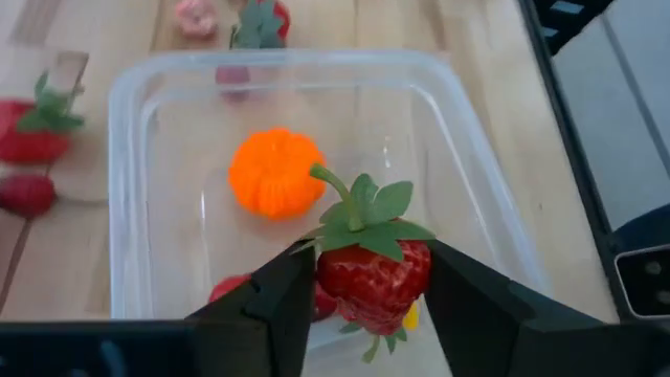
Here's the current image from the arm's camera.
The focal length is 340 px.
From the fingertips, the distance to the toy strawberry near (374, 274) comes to 0.9 inches.
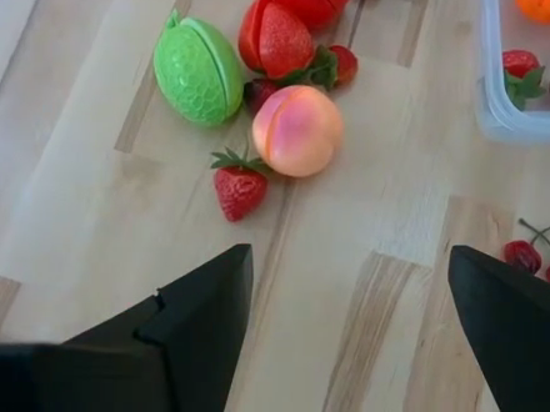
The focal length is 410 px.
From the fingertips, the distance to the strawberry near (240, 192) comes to 5.7 inches.
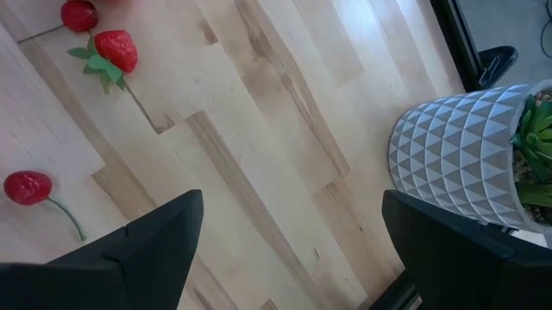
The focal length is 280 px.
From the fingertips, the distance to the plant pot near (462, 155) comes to 7.8 inches.
